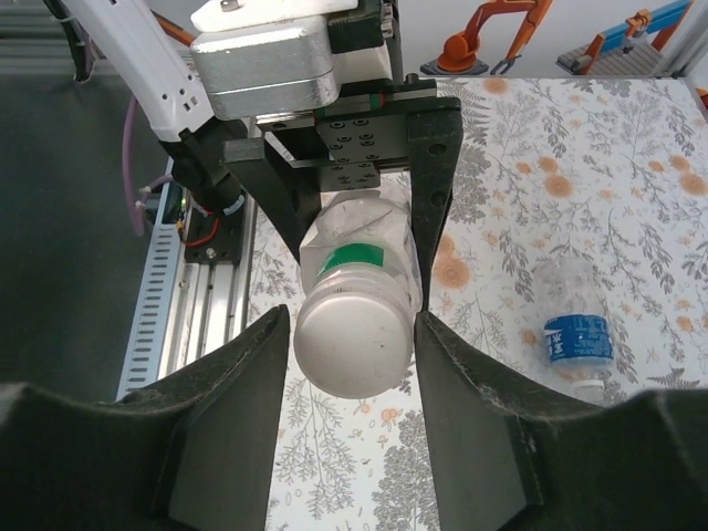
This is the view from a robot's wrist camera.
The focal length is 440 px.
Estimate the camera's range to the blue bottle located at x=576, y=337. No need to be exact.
0.46 m

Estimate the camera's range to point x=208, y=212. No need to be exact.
0.58 m

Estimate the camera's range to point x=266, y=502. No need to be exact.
0.11 m

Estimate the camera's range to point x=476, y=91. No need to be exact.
0.72 m

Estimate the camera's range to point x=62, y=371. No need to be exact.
0.49 m

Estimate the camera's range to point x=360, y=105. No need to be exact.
0.18 m

